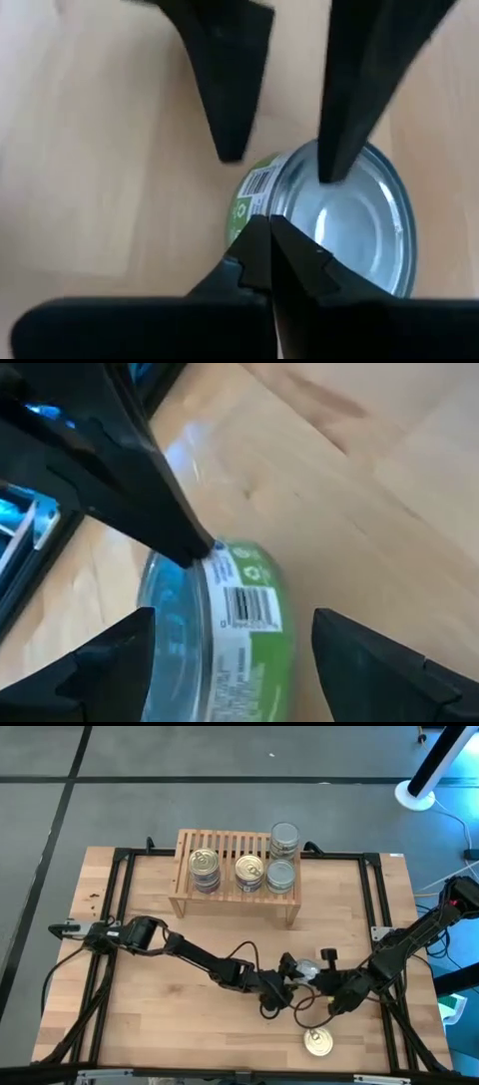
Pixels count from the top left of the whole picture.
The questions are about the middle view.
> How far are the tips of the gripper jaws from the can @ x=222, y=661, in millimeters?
11
